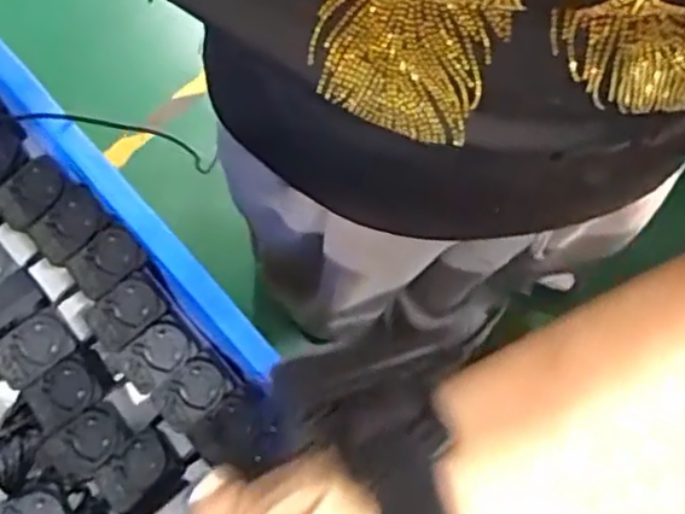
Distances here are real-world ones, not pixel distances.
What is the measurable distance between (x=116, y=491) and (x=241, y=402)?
11.2cm

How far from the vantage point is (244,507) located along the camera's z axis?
0.231 meters

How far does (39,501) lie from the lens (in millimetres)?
556

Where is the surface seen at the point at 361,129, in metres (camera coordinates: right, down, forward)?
(0.009, -0.068, 0.395)

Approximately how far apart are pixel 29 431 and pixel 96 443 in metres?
0.055

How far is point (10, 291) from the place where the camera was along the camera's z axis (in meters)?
0.582

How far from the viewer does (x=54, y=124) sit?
18.46 inches

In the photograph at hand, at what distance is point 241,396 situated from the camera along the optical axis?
589 mm

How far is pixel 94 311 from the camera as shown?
1.940 ft

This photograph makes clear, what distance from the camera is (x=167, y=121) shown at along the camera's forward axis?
48.80 inches

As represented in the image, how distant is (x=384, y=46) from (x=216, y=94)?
9.80 inches

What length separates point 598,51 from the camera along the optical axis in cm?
26.6

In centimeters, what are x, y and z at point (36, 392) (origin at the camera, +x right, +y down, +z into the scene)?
(-23.9, 10.3, 58.7)

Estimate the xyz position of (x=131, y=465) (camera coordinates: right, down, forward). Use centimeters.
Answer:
(-16.1, 15.5, 58.1)

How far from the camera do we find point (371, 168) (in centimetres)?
41.4

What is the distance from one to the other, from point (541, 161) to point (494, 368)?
5.97 inches
